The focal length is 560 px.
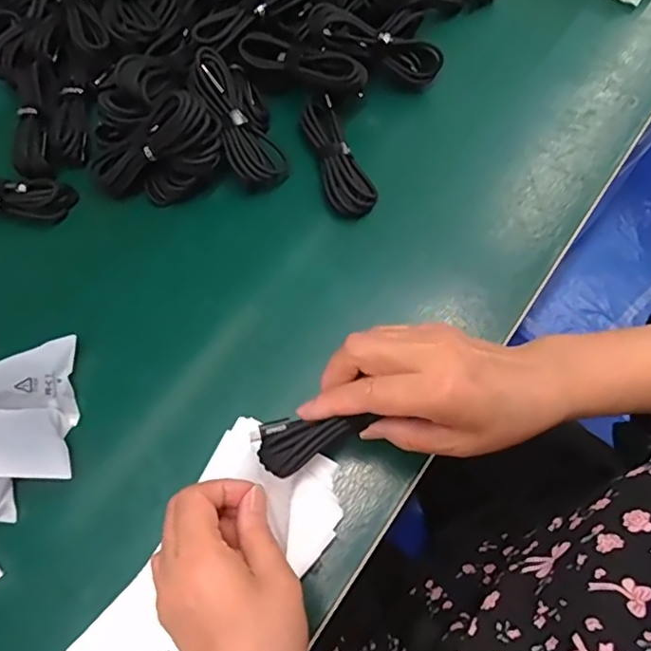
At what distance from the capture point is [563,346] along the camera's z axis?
12.83 inches

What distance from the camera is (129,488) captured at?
369 millimetres

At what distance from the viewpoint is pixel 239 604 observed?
26.5 centimetres

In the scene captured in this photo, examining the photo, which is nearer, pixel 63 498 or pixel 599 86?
pixel 63 498

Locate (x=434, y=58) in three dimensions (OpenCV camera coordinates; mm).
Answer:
(92, -226, 474)

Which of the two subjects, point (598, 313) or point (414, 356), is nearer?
point (414, 356)

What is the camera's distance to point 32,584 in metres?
0.348

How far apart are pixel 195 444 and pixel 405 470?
14.4 centimetres

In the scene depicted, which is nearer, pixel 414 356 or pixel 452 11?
pixel 414 356

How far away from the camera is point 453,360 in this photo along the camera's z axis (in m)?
0.299

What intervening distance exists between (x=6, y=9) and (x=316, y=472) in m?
0.475

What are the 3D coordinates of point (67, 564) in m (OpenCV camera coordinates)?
(-0.164, 0.152, 0.353)

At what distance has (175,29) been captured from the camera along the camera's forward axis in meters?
0.481

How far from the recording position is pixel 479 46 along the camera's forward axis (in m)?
0.534

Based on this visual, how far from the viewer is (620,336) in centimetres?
33.3

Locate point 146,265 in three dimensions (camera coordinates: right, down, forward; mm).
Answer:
(-141, -47, 438)

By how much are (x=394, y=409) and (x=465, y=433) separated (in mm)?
43

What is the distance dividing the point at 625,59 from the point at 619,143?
0.091m

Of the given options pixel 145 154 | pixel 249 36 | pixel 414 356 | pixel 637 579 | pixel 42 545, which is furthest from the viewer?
pixel 249 36

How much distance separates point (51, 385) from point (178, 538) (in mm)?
158

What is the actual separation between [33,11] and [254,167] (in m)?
0.254

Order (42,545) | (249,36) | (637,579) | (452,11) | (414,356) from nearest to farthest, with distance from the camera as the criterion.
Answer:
(637,579)
(414,356)
(42,545)
(249,36)
(452,11)

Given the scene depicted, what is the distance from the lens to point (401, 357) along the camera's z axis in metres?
0.303
